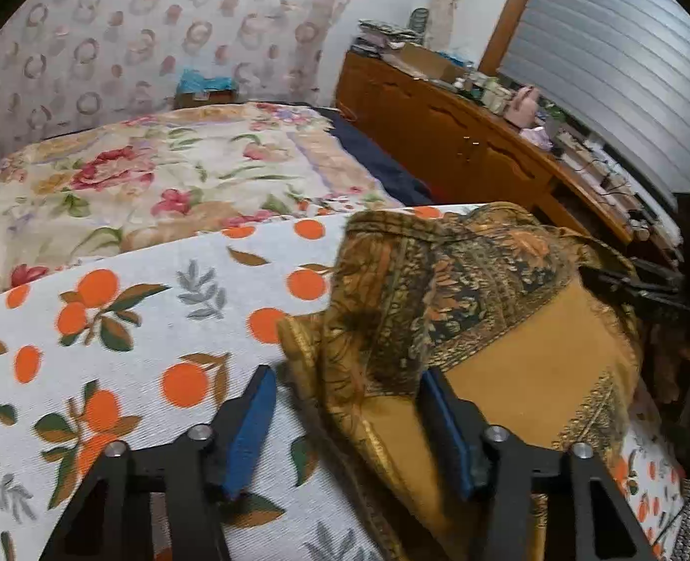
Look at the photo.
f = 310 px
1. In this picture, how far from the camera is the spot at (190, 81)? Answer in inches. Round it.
Looks like 49 inches.
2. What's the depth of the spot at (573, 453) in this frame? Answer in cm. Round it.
Depth: 6 centimetres.
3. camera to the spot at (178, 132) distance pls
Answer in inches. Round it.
It's roughly 30 inches from the lens.
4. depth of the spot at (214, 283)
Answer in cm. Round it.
It's about 15 centimetres away.
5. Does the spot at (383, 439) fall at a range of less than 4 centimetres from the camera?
no
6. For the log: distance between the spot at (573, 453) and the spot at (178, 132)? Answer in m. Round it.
About 1.05 metres.
